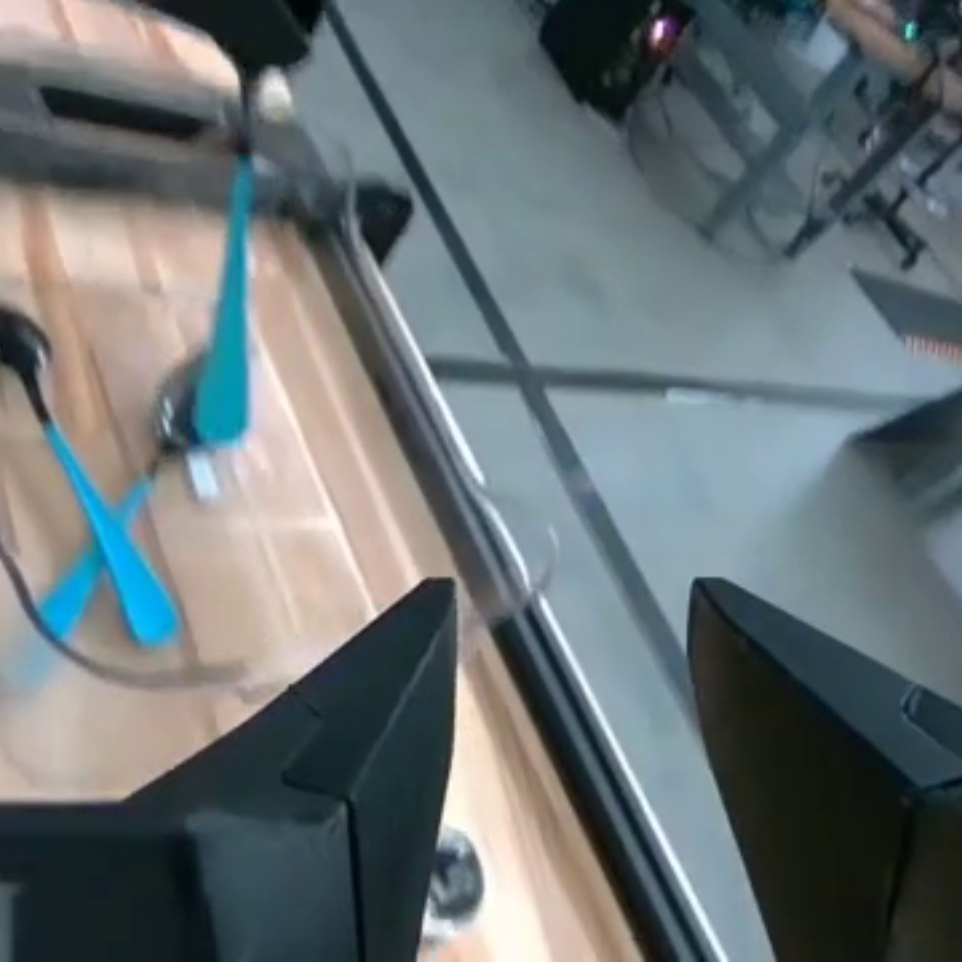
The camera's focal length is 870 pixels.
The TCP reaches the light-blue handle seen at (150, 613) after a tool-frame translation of 14.1 cm to the left, 10.2 cm down and 18.0 cm forward.
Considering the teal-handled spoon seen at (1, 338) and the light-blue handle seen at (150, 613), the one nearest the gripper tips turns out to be the light-blue handle.
